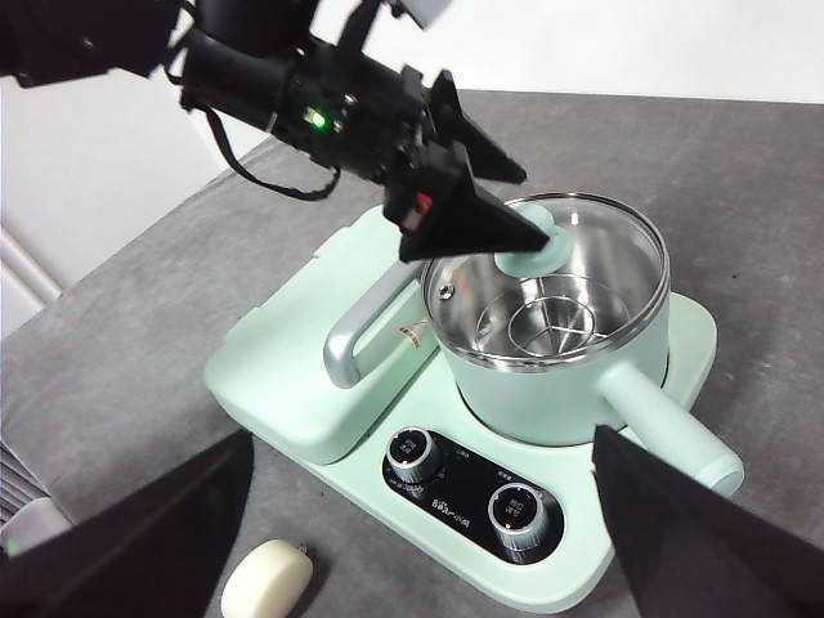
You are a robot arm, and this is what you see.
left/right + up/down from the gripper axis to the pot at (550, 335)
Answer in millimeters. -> right: 84mm and down: 84mm
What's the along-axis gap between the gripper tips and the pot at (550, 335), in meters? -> about 0.247m
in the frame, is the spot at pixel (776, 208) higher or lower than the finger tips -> higher
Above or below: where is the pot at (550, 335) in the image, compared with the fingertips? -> above
